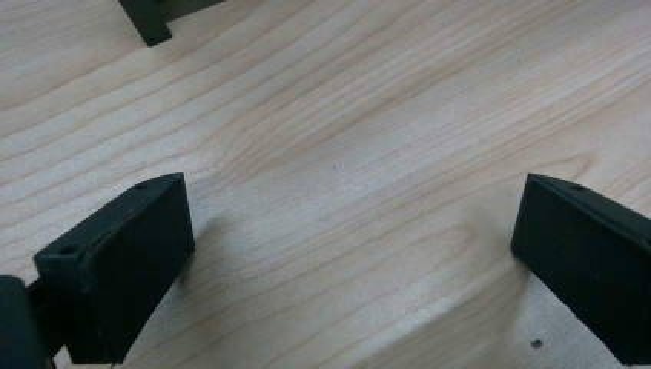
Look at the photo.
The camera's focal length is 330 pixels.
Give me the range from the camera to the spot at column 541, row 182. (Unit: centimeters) 7.5 centimeters.
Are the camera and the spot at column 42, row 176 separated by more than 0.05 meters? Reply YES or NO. YES.
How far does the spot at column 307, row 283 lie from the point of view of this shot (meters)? 0.091 meters.
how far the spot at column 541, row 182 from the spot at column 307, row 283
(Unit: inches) 2.5 inches.
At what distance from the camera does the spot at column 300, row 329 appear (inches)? 3.4 inches.
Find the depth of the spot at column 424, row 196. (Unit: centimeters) 10.2 centimeters.
